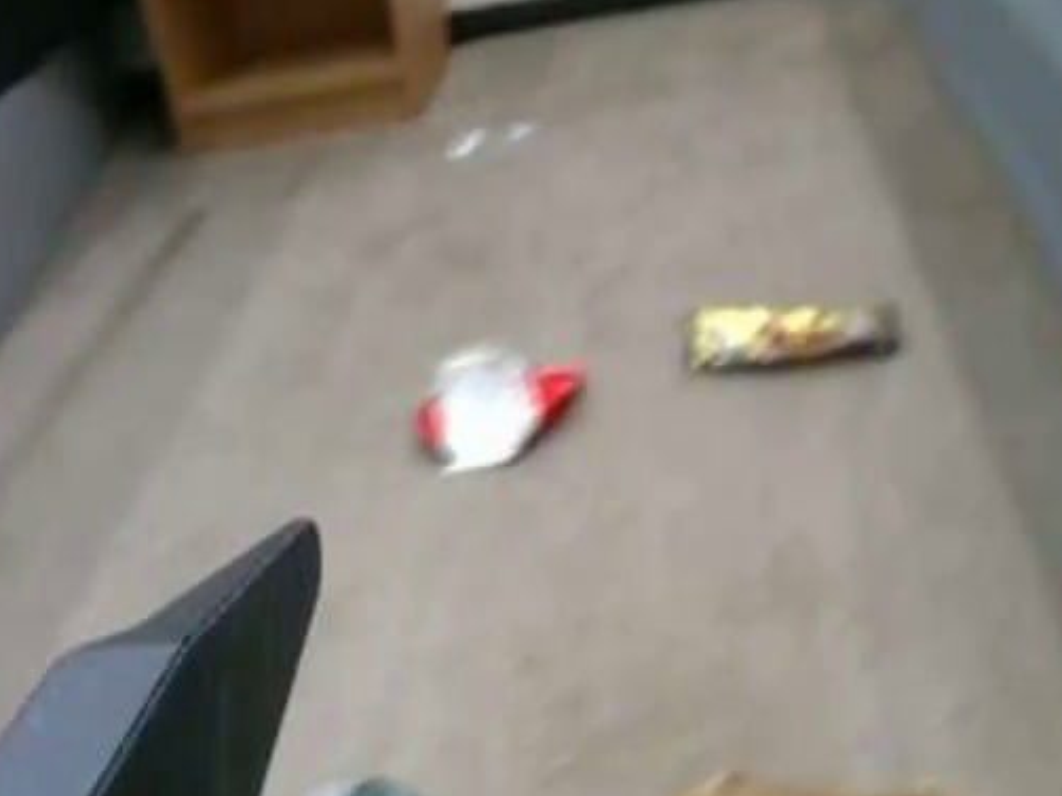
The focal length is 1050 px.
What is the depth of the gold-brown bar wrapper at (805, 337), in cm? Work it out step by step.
Actual span ≈ 20.6 cm
Edge pixels: (686, 339), (900, 336)
Span in the image = √((900 - 686)² + (339 - 336)²) = 214 px
Depth = focal length · actual span / span in the image = 1050 · 20.6 / 214 = 101.1 cm
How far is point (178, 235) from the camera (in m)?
1.47
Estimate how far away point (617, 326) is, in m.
1.11
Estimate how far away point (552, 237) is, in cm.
130.1
